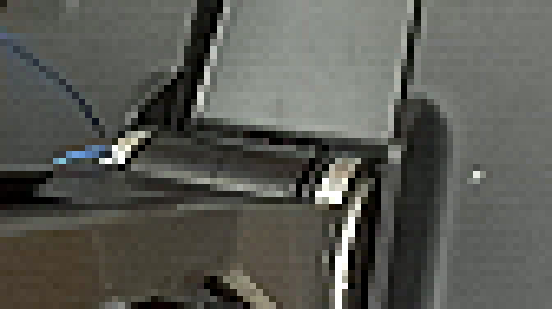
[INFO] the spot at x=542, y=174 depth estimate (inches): 15.0
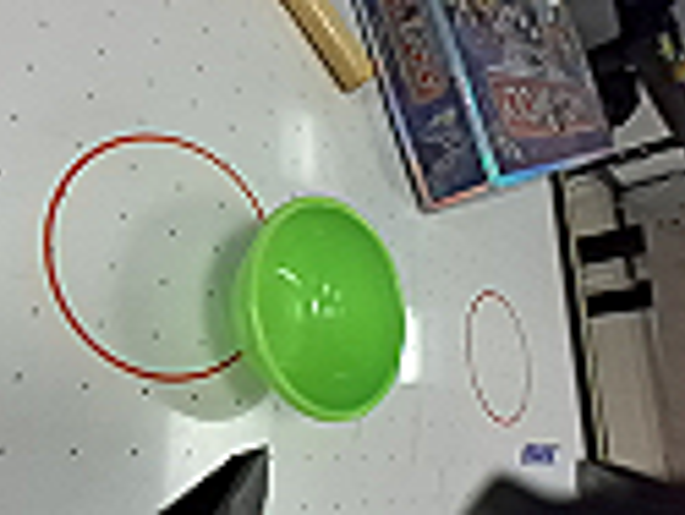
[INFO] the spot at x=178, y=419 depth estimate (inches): 9.2
